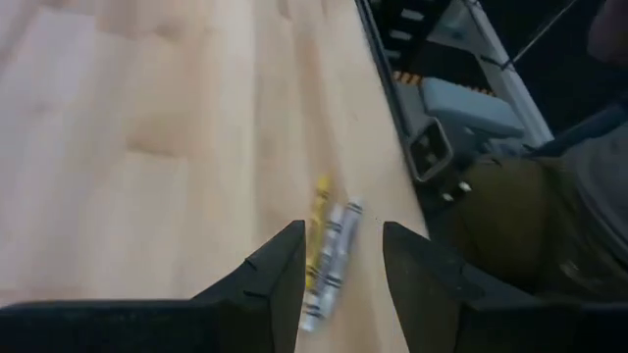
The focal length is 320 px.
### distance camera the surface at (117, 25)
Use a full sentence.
In camera coordinates, the surface at (117, 25) has a depth of 28.2 cm.

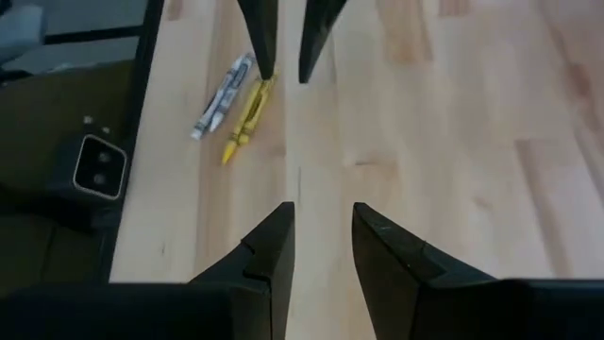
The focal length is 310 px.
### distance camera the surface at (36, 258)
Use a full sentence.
In camera coordinates, the surface at (36, 258) has a depth of 41.2 cm.

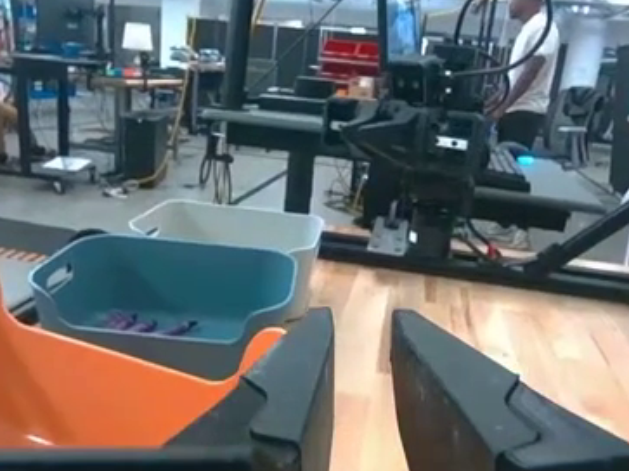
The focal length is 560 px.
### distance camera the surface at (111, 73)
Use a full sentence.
In camera coordinates, the surface at (111, 73) has a depth of 444.4 cm.

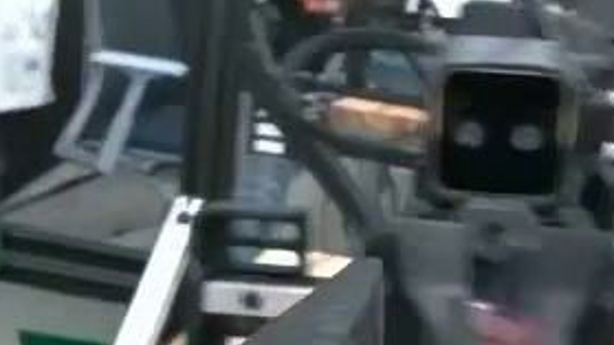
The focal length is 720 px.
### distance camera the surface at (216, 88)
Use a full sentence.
In camera coordinates, the surface at (216, 88) has a depth of 58.1 cm.

